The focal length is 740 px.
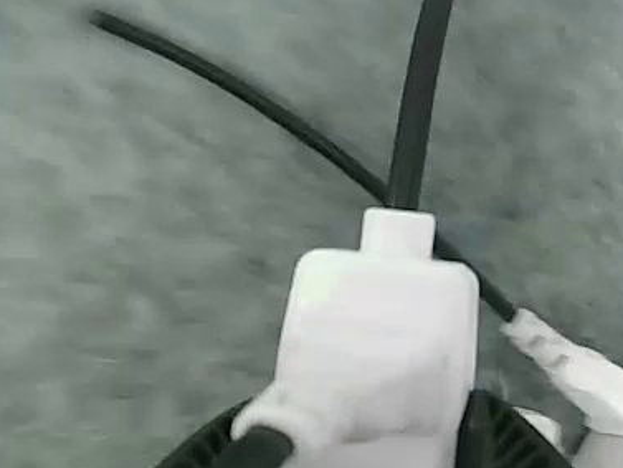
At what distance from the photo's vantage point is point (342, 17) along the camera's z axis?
19.3 centimetres

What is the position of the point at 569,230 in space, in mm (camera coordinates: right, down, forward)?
(69, -1, 194)

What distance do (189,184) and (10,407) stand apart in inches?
2.57

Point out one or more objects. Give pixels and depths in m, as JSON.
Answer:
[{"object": "small white plug", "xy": [570, 358], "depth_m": 0.169}]

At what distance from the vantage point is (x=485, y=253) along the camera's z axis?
0.19 m

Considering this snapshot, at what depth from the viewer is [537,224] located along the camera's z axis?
19.3cm

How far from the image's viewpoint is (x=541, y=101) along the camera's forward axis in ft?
0.64

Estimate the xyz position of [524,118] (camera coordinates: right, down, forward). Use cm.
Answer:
(5.7, -3.1, 19.5)

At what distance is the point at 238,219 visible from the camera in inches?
7.33

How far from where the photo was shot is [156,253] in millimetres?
184

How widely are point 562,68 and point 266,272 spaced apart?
9.6cm

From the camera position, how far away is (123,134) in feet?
0.61

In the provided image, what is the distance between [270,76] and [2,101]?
0.202 ft

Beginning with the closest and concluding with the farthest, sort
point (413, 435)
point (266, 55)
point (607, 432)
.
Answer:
1. point (413, 435)
2. point (607, 432)
3. point (266, 55)

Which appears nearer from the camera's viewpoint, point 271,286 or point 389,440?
point 389,440

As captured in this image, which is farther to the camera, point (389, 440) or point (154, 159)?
point (154, 159)

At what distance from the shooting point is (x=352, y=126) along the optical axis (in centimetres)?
19.1
